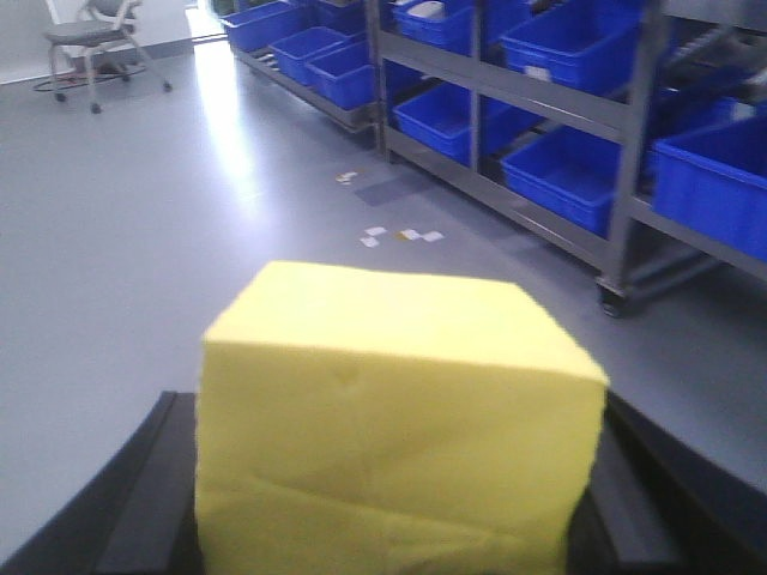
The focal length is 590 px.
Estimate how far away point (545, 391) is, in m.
0.08
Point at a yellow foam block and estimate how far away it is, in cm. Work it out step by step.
Pixel: (398, 422)
Edges: (199, 418), (599, 418)
Size in the image = 599 - 199 = 400 px
Physical size ~ 5.5 cm
Depth = focal length * physical size / size in the image = 590 * 5.5 / 400 = 8.1 cm
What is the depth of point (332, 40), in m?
3.15
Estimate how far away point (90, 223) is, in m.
2.41
